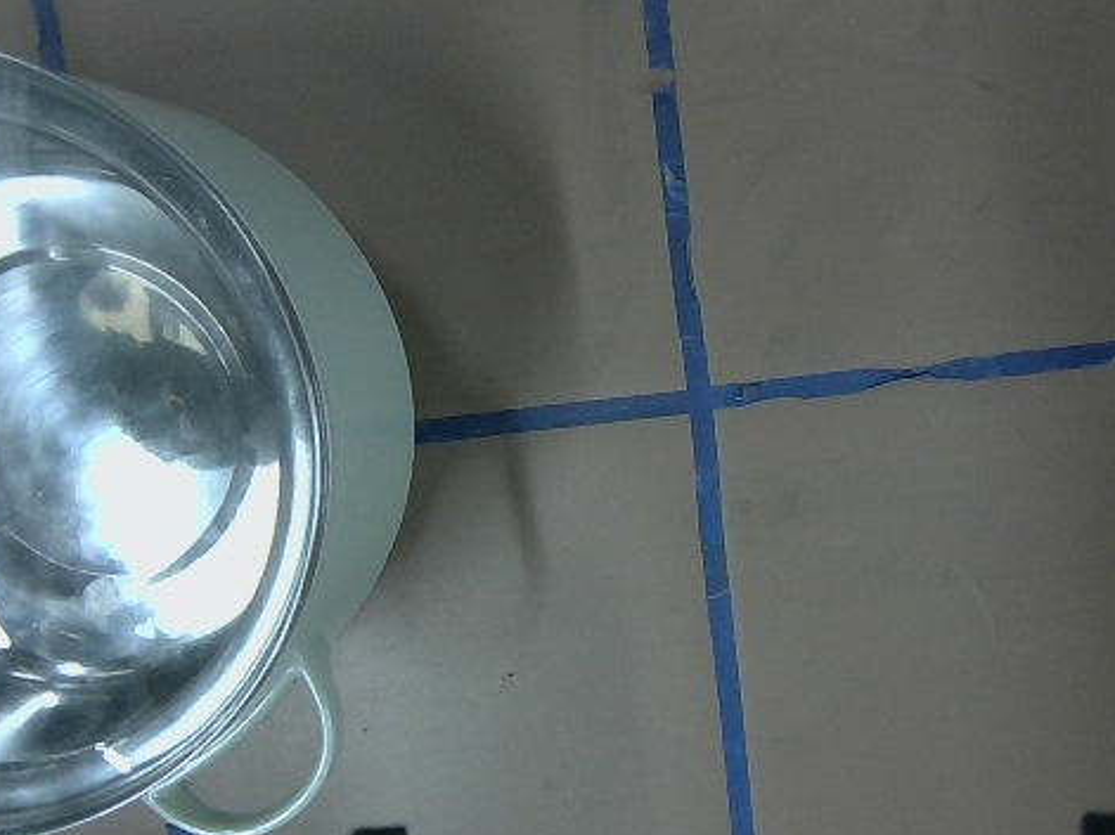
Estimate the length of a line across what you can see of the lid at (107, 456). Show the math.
True size ~ 21.7 cm
Endpoints: (107, 102), (107, 807)
Apparent size = 807 - 102 = 705 px
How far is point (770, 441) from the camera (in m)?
0.460
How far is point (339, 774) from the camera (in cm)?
47.7
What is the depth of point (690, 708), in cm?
47.4
